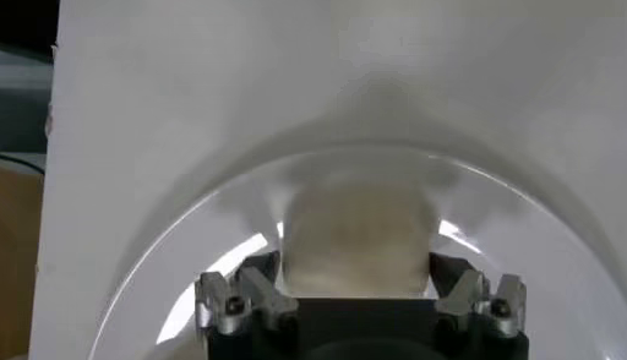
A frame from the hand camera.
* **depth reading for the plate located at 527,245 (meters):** 0.232
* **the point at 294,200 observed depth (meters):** 0.239
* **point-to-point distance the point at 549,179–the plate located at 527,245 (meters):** 0.045
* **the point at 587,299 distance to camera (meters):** 0.229
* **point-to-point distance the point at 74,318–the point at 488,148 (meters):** 0.273
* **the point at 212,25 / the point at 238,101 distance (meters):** 0.051
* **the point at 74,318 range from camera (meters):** 0.254
